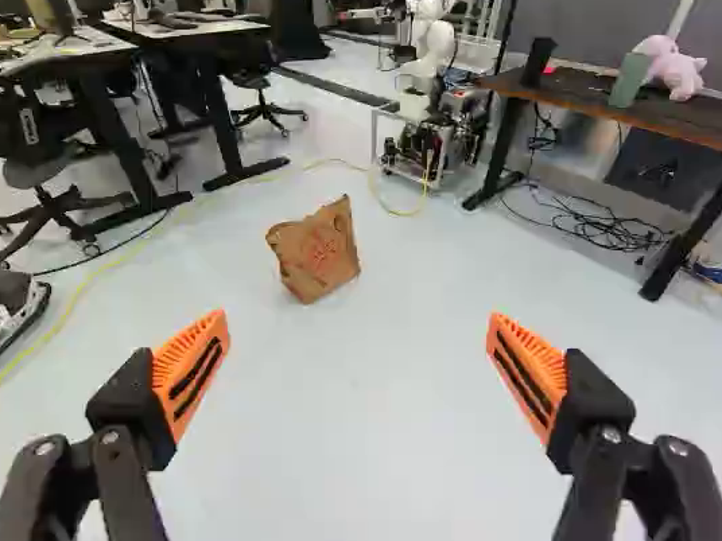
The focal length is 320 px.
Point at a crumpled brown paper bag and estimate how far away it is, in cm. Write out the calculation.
Position in the image: (318, 255)
Opposite edges: (280, 270), (354, 237)
Span in the image = sqrt((354 - 280)^2 + (270 - 237)^2) = 81 px
True span: about 33.0 cm
Depth = focal length * true span / span in the image = 320 * 33.0 / 81 = 130.4 cm
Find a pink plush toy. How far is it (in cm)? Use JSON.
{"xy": [675, 67], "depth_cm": 119.7}
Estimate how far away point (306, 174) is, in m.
2.075
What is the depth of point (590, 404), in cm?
11.5
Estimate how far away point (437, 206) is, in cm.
179.4
